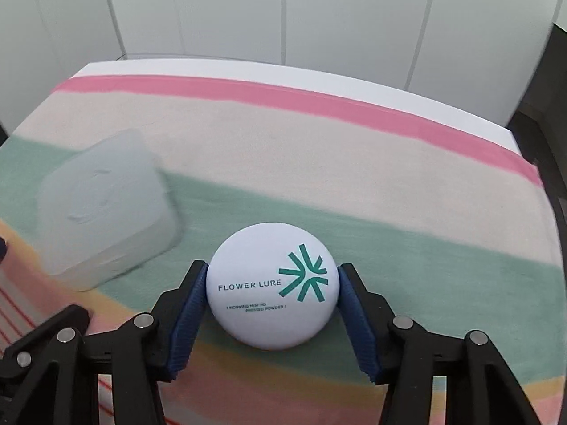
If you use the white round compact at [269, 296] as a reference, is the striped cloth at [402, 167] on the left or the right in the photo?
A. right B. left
A. right

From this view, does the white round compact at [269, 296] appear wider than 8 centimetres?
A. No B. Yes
A. No

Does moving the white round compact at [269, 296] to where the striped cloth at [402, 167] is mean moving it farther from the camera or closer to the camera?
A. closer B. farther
B. farther

